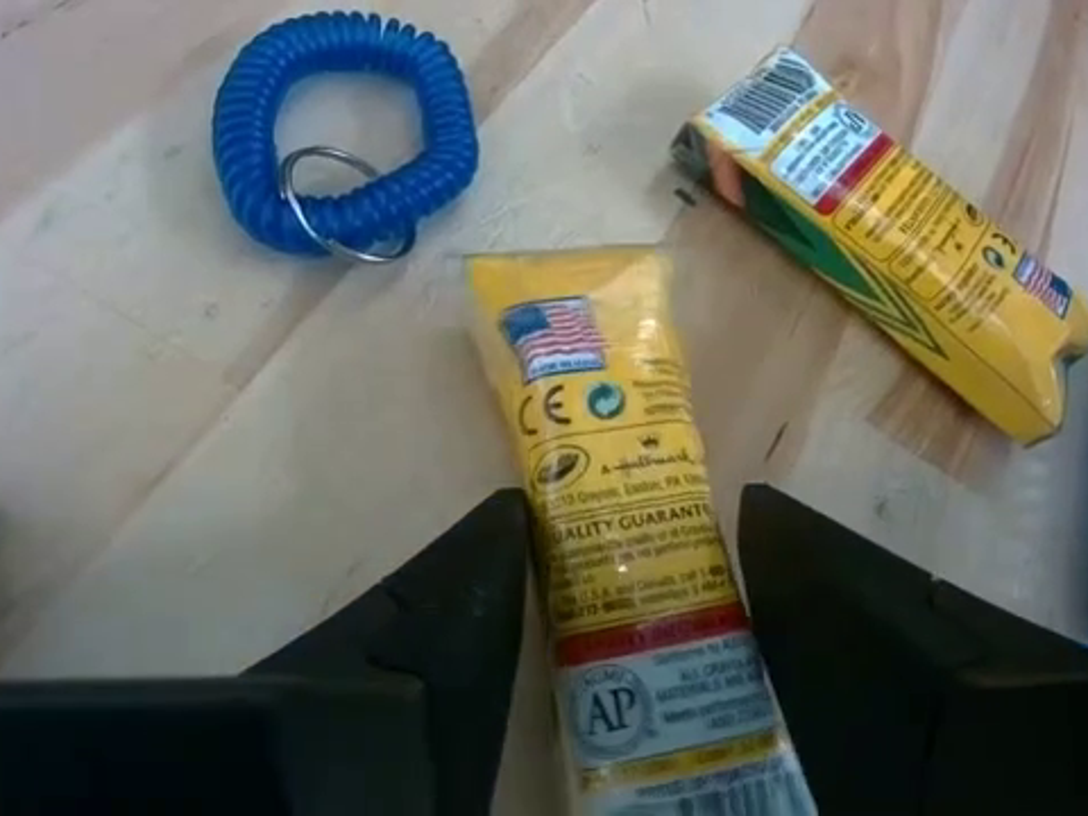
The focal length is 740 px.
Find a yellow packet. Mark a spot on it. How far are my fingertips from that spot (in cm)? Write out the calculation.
Where the fingertips would meet: at (650, 527), depth ≈ 10.9 cm
Yellow packet: at (792, 155), depth ≈ 14.7 cm
Forward = object depth - fingertip depth = 14.7 - 10.9 = 3.8 cm
Right of the fingertips ≈ 3.2 cm
Down from the fingertips ≈ -6.8 cm
Straight-line distance = √(forward² + right² + down²) = √(3.8² + 3.2² + (-6.8)²) = 8.4 cm
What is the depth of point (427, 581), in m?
0.076
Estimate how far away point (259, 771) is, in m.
0.036
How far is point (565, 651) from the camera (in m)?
0.096
